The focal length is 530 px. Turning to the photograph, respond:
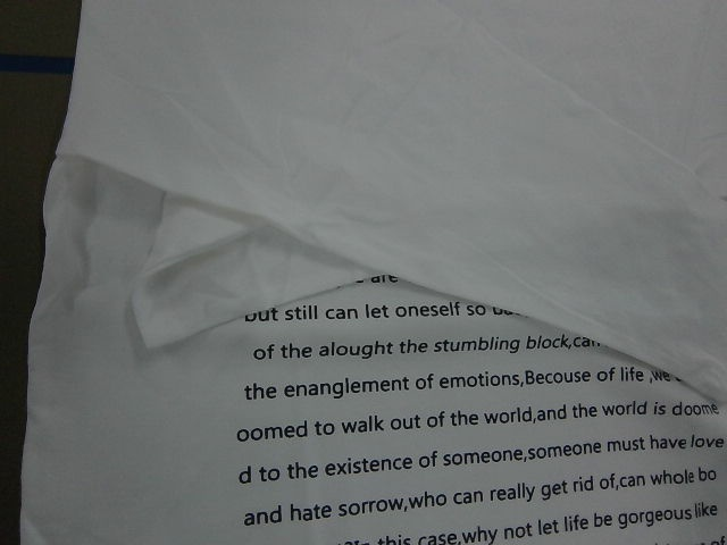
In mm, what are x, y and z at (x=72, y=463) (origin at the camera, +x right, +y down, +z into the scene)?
(-153, 99, 275)

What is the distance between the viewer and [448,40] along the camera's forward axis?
0.349 meters

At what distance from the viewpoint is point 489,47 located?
0.354 metres

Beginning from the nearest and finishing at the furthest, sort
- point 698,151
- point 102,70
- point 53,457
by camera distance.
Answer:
point 53,457, point 102,70, point 698,151

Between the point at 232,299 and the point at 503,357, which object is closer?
the point at 232,299

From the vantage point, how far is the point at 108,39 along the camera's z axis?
0.306m

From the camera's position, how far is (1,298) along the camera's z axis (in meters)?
0.279

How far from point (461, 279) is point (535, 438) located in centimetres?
10.7

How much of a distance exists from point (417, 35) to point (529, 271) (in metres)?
0.171

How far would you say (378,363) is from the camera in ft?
1.030

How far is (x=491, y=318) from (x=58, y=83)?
0.946ft

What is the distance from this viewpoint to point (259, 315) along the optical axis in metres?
0.303

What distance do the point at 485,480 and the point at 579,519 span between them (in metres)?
0.066

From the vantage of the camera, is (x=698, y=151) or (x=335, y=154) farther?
(x=698, y=151)

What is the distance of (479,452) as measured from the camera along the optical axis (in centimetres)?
31.7

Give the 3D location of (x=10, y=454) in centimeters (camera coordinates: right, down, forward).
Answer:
(-18.2, 9.3, 27.1)

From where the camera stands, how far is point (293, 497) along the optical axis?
0.294 m

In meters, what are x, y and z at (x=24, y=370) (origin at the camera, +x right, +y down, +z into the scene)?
(-0.179, 0.050, 0.277)

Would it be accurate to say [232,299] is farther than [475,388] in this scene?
No

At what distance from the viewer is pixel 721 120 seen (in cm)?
38.1

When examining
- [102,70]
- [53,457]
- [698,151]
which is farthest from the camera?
[698,151]

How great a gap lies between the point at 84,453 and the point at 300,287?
0.144m

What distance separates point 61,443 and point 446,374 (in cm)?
21.5
